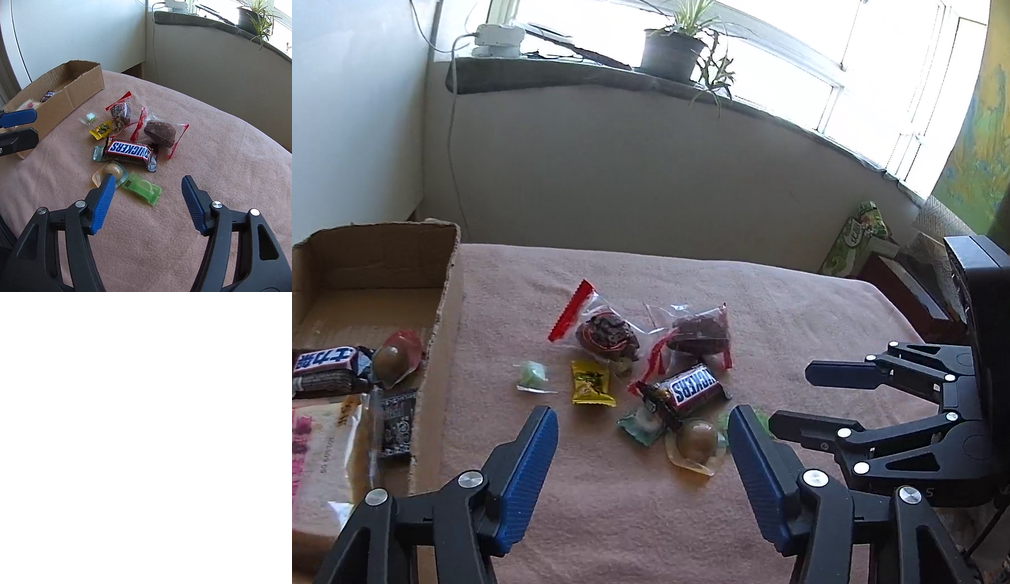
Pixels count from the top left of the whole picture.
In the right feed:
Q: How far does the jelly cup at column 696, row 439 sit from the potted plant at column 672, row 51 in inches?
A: 29.1
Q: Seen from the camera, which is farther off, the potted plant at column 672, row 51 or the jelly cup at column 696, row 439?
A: potted plant
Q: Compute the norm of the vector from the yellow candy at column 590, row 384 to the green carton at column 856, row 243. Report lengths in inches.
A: 40.1
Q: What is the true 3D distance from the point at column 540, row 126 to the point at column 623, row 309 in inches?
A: 20.4
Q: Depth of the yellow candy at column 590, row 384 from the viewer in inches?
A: 8.6
